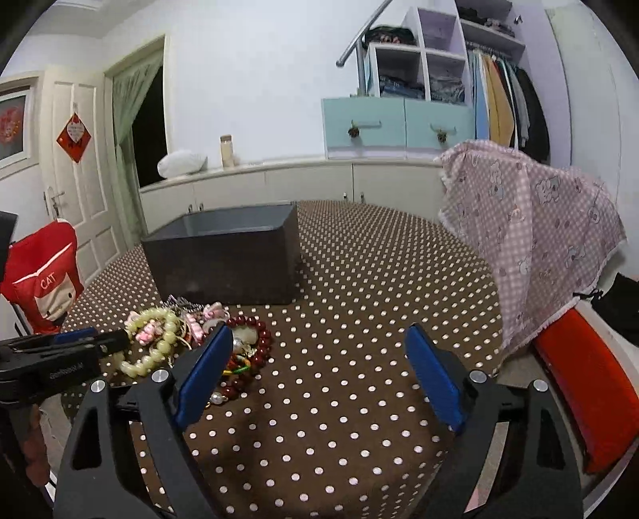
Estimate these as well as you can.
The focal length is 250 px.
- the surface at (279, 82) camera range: 1.175 m
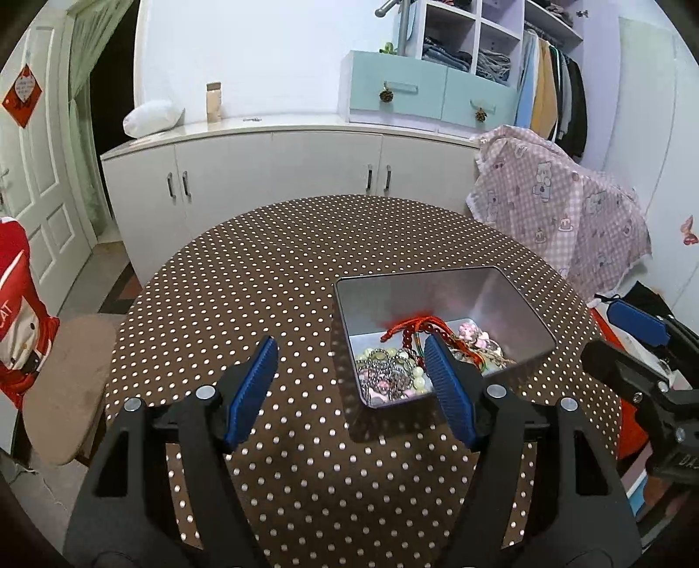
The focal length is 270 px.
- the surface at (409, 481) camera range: 0.128 m
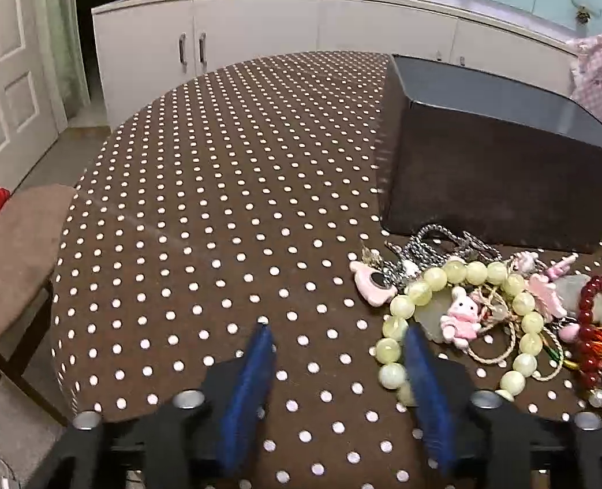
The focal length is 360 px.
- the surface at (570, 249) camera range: 0.164 m
